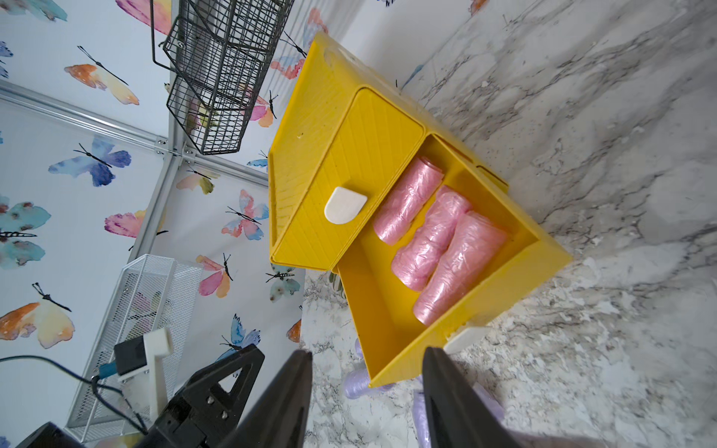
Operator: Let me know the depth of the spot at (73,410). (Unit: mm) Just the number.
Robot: 427
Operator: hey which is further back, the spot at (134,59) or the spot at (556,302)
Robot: spot at (134,59)
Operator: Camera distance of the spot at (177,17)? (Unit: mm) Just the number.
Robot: 390
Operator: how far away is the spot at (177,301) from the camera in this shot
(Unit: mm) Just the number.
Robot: 472
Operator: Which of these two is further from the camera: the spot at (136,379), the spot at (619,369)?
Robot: spot at (136,379)
